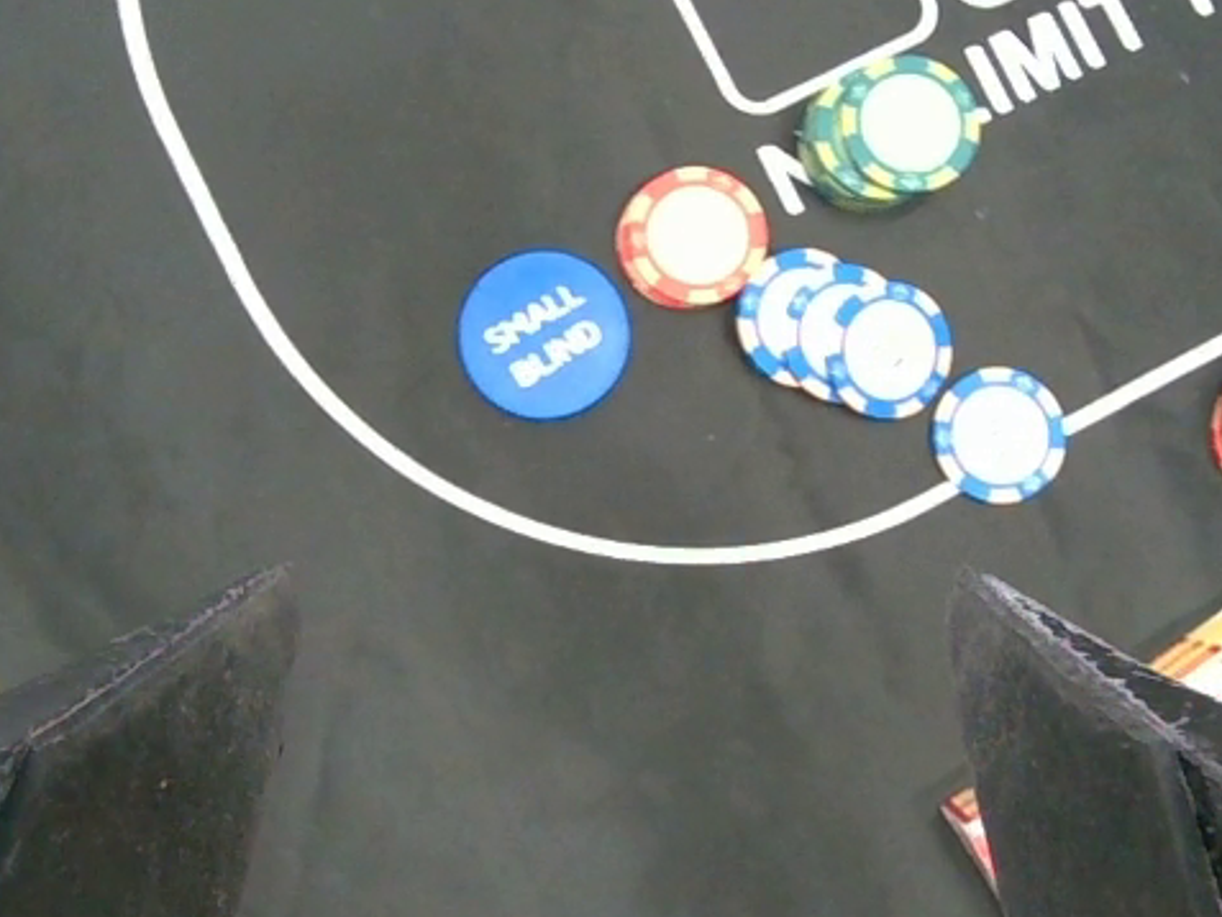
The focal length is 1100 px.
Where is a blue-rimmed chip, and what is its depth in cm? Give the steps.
Pixel: (1000, 439)
Endpoints: (1000, 367), (1000, 503)
Span in the image = 503 − 367 = 136 px
True span ≈ 4.0 cm
Depth = focal length × true span ÷ span in the image = 1100 × 4.0 ÷ 136 = 32.4 cm
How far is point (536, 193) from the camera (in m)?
0.323
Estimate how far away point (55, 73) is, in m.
0.316
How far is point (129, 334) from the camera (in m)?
0.312
